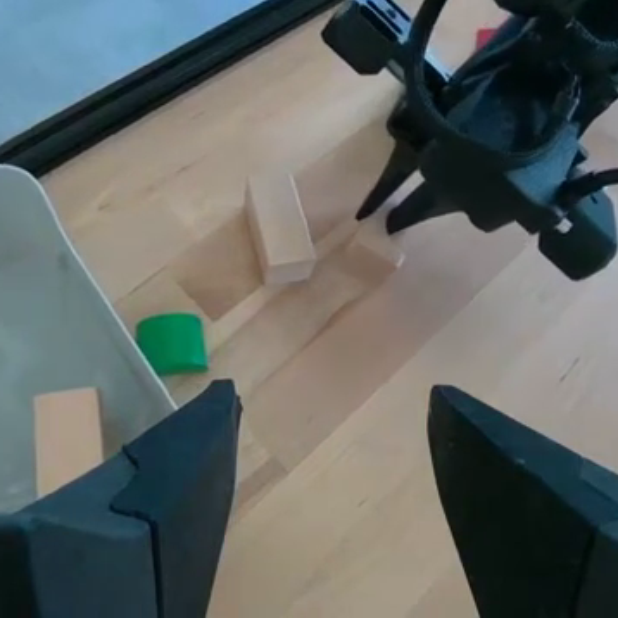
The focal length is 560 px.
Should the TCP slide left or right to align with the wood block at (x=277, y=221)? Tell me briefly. To line up with the wood block at (x=277, y=221), the gripper must shift left.
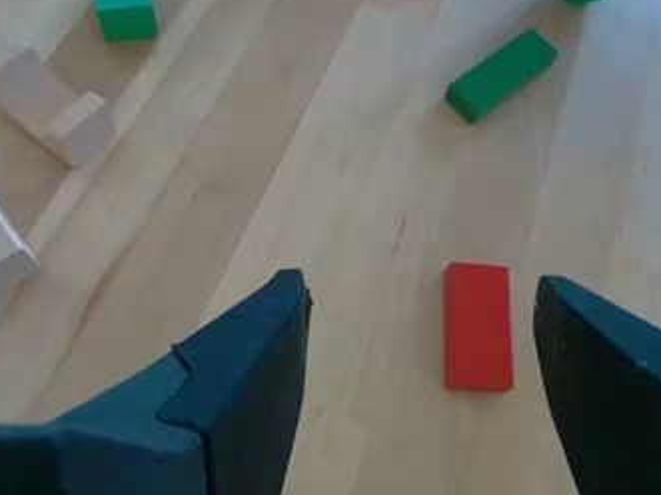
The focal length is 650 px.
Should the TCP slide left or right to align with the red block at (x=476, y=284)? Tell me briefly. To line up with the red block at (x=476, y=284), the gripper must shift right.
